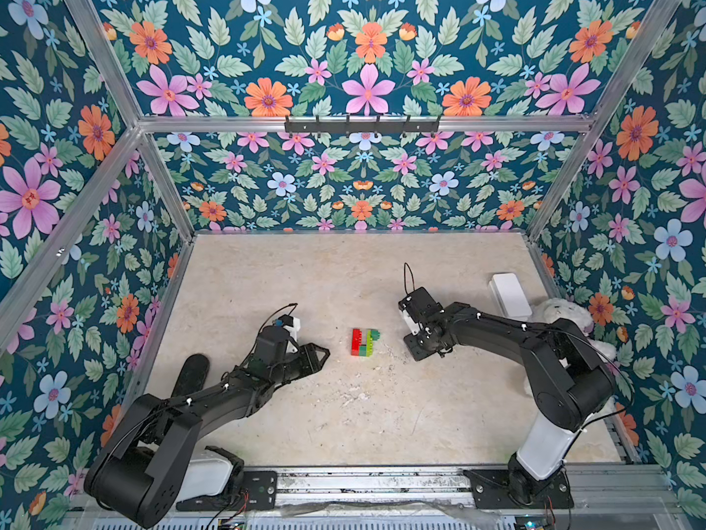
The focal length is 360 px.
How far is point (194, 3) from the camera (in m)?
0.751
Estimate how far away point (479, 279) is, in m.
1.101
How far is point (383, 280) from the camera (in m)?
1.099
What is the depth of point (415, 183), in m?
1.118
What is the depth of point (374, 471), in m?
0.785
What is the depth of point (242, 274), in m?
1.121
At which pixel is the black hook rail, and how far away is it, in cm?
(290, 127), 93.1 cm
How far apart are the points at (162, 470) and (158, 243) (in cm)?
82.3
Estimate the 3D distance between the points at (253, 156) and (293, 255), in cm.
32.1
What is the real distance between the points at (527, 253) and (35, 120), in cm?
130.0
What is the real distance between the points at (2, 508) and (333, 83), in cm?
104.4
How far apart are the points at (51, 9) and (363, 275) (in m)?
0.918
